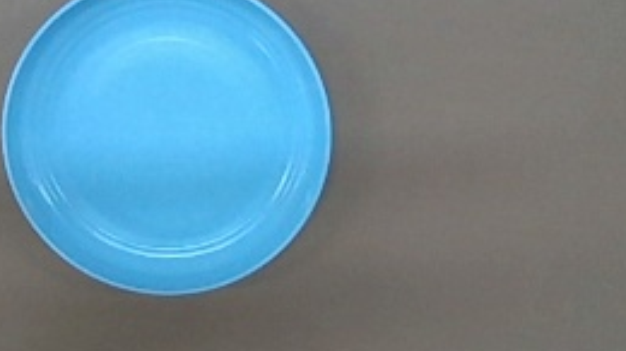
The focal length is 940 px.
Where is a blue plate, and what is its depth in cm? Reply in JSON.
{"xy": [169, 121], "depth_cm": 57.8}
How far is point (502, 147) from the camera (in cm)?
59.0
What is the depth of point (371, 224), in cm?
59.8
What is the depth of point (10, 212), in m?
0.592
